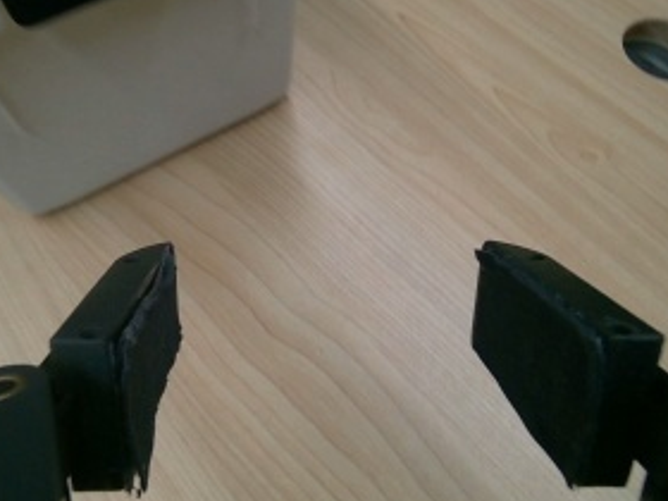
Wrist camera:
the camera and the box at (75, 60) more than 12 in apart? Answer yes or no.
no
